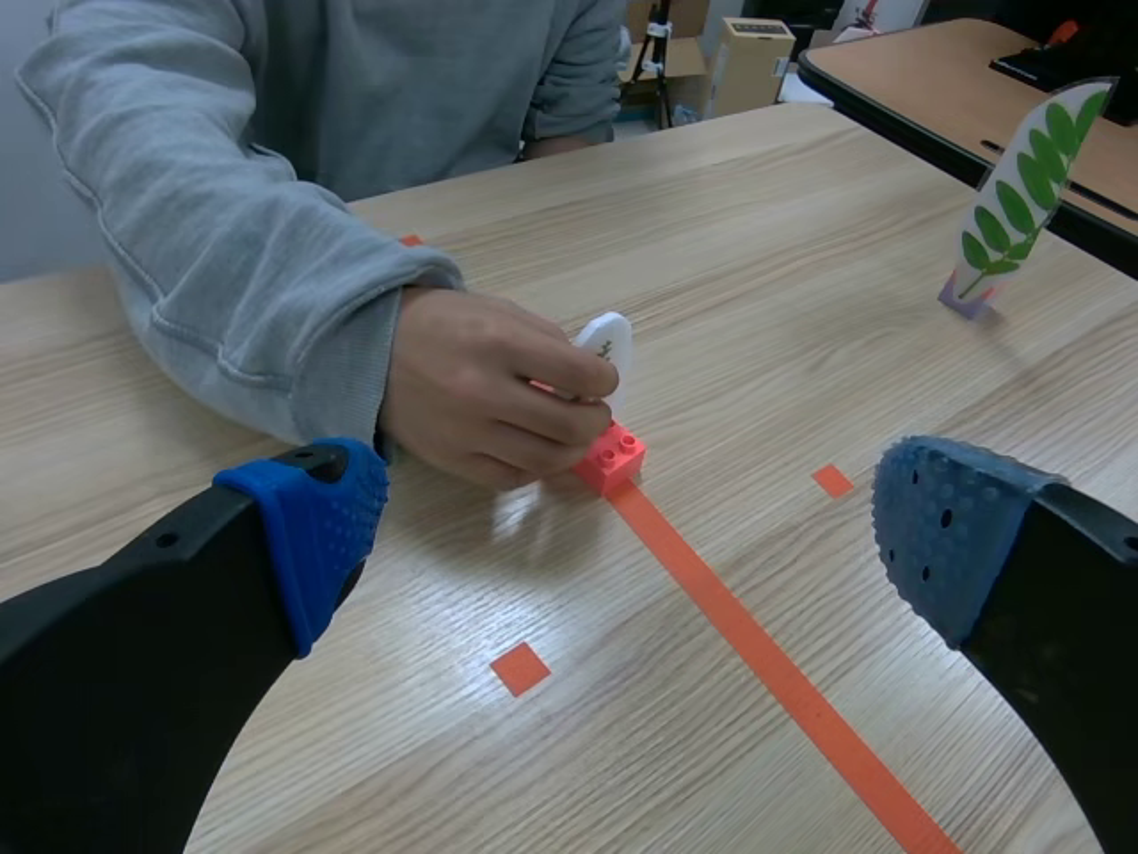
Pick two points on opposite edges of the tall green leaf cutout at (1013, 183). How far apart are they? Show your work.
True size: about 5.0 cm
Opposite edges: (991, 169), (1056, 209)
Apparent size = sqrt((1056 - 991)^2 + (209 - 169)^2) = 76 px
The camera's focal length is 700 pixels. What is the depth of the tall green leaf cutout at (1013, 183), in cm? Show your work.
Distance = focal length * true size / apparent size = 700 * 5.0 / 76 = 46.1 cm
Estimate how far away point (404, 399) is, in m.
0.329
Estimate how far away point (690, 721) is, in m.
0.316
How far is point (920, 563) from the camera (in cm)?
10.1
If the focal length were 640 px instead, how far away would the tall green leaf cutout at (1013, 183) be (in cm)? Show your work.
Distance = focal length * true size / apparent size = 640 * 5.0 / 76 = 42.1 cm
